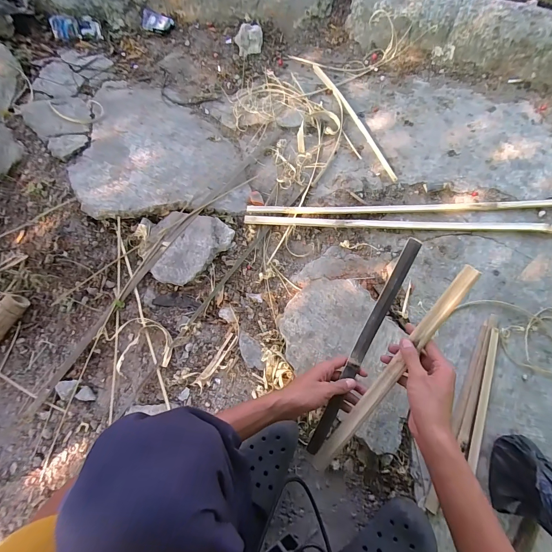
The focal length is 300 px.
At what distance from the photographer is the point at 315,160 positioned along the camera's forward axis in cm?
89.9

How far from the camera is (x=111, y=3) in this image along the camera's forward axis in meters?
1.150

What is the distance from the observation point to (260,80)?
102.7 cm

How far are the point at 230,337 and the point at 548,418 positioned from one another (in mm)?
701

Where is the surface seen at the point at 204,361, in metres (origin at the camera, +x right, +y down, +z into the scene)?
(-0.169, 0.204, 0.718)

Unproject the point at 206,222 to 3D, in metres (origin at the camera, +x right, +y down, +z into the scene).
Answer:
(-0.183, -0.140, 0.809)

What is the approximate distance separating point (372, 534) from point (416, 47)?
1.359 metres

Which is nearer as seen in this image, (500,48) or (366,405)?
(366,405)

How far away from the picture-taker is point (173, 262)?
2.548 feet

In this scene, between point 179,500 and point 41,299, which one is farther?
point 41,299

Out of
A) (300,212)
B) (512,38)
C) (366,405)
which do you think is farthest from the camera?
(512,38)

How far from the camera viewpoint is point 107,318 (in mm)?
751

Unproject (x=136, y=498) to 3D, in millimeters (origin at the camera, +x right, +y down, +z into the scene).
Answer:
(-91, 146, 198)

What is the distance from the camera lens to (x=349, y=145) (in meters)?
0.920

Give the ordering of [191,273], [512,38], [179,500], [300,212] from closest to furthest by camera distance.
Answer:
[179,500] < [191,273] < [300,212] < [512,38]

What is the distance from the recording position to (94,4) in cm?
112.1

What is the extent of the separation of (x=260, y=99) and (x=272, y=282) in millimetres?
618

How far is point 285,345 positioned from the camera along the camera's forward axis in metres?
0.676

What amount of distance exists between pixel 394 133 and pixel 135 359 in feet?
3.177

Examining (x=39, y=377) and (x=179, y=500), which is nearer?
(x=179, y=500)

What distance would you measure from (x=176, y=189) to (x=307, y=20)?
81.0 centimetres

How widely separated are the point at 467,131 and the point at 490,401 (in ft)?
2.515

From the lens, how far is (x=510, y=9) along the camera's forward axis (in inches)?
36.55
